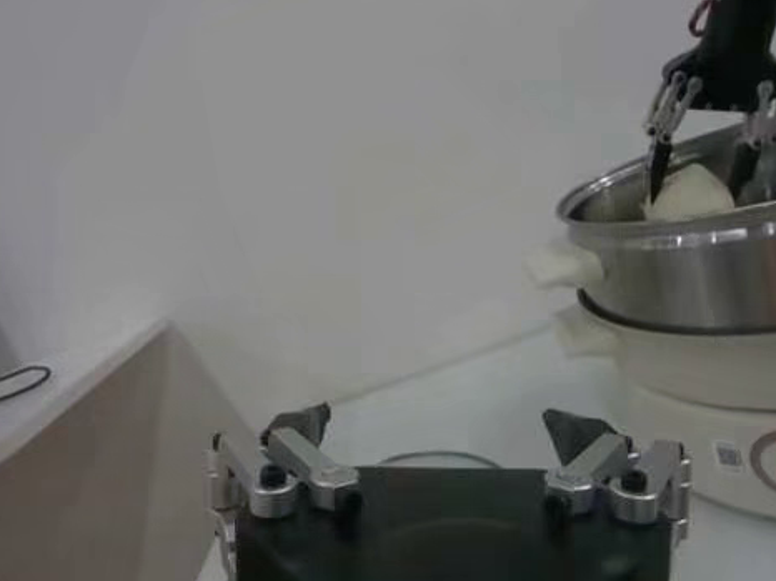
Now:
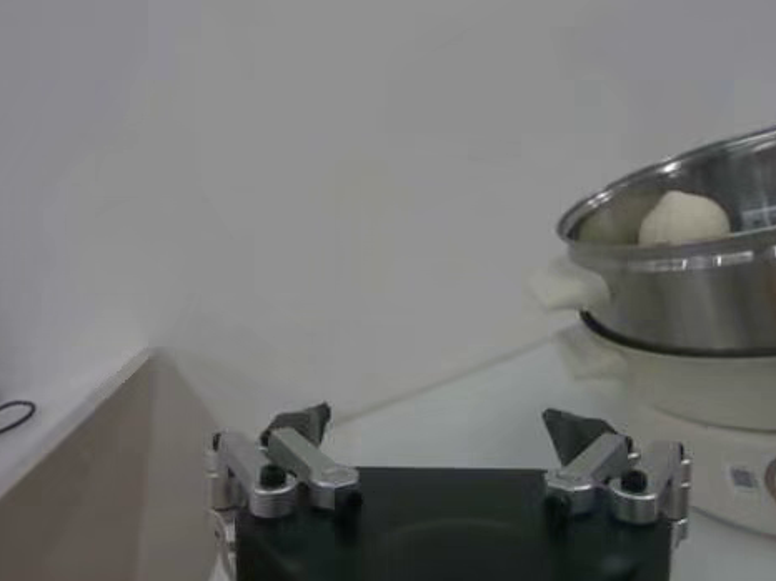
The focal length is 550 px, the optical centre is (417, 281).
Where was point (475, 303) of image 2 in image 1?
[480, 287]
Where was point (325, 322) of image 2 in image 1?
[332, 300]
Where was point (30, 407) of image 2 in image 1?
[46, 371]
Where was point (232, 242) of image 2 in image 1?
[243, 219]
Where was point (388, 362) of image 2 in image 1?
[393, 342]
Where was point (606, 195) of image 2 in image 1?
[609, 179]
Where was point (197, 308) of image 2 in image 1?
[208, 284]
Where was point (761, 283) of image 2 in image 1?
[755, 261]
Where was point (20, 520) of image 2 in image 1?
[36, 483]
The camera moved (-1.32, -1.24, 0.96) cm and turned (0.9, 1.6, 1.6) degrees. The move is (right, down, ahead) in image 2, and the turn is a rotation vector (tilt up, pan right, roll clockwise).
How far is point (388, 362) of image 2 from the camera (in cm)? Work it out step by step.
Match in image 1: (393, 342)
Lens distortion: small
Without the rotation = (393, 342) rotated by (-0.9, -1.6, -1.6) degrees = (379, 352)
Shift in y = 352 - 362 = -10 px
Pixels from centre = 352 - 281 = 71 px
Depth = (focal length * move down - pixels from centre * move ahead) / shift = (550 * (-1.24) - 71 * 0.96) / (-10) = (-682 - 68.16) / (-10) = -750.16 / (-10) = 75.0 cm
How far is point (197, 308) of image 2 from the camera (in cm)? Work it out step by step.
Match in image 1: (208, 284)
Lens distortion: small
Without the rotation = (208, 284) rotated by (-0.9, -1.6, -1.6) degrees = (190, 299)
Shift in y = 299 - 308 = -9 px, too small to triangulate
Depth by eye ≈ 72.5 cm
